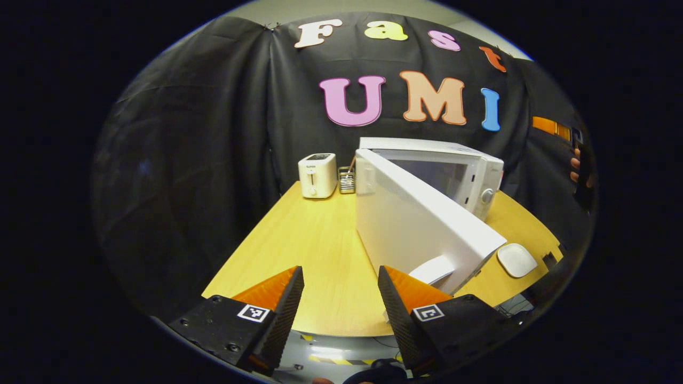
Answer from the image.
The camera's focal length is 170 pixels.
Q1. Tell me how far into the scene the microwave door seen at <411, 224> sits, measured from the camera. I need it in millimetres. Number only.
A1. 167

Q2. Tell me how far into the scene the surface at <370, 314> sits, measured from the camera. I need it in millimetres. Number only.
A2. 213

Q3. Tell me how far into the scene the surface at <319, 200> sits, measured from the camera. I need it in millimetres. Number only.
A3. 616

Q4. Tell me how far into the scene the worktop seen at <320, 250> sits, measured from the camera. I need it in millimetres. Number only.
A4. 374

